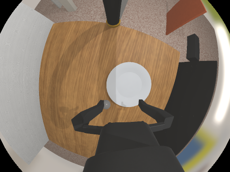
Operator: Which would the camera see as farther away: the point at (x=68, y=77) or the point at (x=174, y=31)?
(1) the point at (x=174, y=31) (2) the point at (x=68, y=77)
Robot: (1) the point at (x=174, y=31)
Operator: Compute the depth of the ball seen at (x=106, y=104) in camera coordinates.
(1) 62.2 cm (2) 42.6 cm
Robot: (2) 42.6 cm
Operator: What's the camera depth reading for the plate seen at (x=128, y=84)?
(1) 30.6 cm (2) 100.0 cm (3) 67.4 cm (4) 45.4 cm
Robot: (4) 45.4 cm
